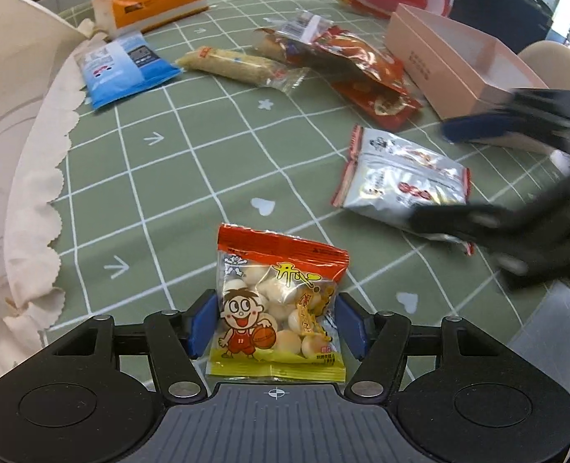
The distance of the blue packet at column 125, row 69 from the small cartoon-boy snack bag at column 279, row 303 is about 27.5 centimetres.
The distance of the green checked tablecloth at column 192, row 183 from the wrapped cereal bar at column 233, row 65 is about 13.4 centimetres.
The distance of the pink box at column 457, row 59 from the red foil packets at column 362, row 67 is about 9.8 centimetres.
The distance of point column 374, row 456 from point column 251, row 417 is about 2.4 centimetres.
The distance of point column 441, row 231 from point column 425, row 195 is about 6.1 centimetres.
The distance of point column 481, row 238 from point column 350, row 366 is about 9.0 centimetres.
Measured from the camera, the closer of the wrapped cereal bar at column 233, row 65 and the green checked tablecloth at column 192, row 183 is the green checked tablecloth.
